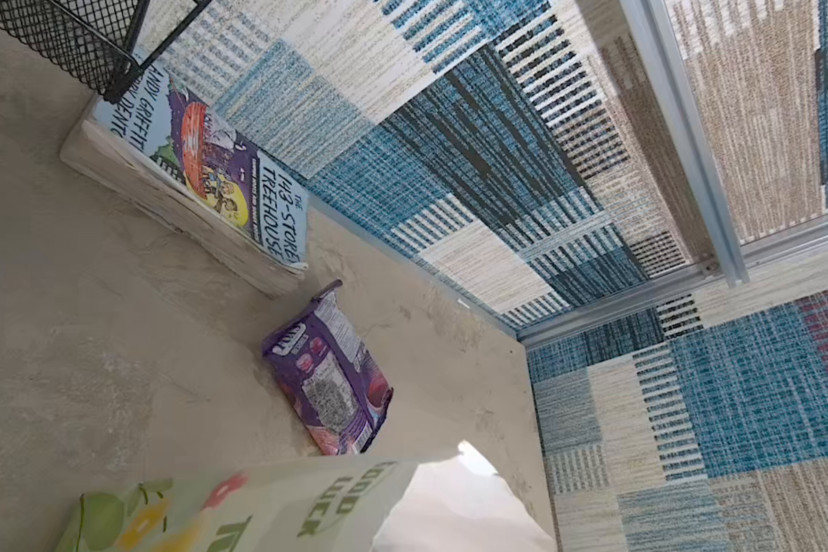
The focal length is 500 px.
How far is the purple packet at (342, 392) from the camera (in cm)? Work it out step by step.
True span ~ 13.8 cm
Endpoints: (299, 314), (371, 442)
Span in pixels = sqrt((371 - 299)**2 + (442 - 314)**2) = 147 px
Depth = focal length * true span / span in pixels = 500 * 13.8 / 147 = 46.9 cm
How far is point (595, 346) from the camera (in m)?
0.942
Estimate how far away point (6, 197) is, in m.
0.327
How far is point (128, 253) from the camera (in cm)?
38.3
